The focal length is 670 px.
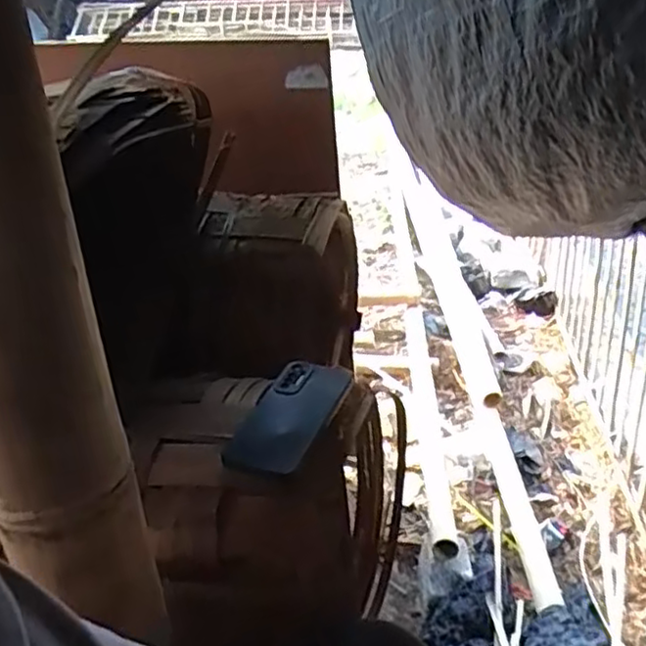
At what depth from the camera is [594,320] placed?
251.4 centimetres

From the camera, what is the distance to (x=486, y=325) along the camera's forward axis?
8.907 feet

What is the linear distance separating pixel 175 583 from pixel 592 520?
61.41 inches

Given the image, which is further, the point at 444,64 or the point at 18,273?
the point at 444,64

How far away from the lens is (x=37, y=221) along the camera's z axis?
0.304 metres

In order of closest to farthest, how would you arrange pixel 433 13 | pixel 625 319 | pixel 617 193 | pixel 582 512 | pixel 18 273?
pixel 18 273 < pixel 617 193 < pixel 433 13 < pixel 582 512 < pixel 625 319

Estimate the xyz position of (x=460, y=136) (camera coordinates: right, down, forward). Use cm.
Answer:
(25.7, -34.9, 122.7)

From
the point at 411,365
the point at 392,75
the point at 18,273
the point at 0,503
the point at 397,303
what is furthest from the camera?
the point at 397,303

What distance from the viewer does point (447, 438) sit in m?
2.154

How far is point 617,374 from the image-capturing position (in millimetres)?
2251

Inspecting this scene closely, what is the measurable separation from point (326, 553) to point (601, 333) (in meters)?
2.093

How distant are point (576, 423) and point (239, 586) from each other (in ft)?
6.381

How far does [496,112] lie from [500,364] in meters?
1.570

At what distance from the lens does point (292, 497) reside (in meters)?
0.614

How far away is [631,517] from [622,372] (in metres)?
0.536

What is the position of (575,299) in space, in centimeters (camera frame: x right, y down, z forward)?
(103.9, -9.9, 271.7)

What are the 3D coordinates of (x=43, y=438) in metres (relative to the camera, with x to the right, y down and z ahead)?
(-0.150, 0.062, 0.366)

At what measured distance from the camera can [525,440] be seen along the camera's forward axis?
6.972ft

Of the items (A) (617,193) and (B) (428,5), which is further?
(B) (428,5)

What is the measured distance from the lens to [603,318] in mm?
2417

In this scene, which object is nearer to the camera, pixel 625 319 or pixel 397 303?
pixel 625 319

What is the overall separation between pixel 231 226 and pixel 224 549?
1.607ft

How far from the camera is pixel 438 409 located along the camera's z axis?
2.255 metres
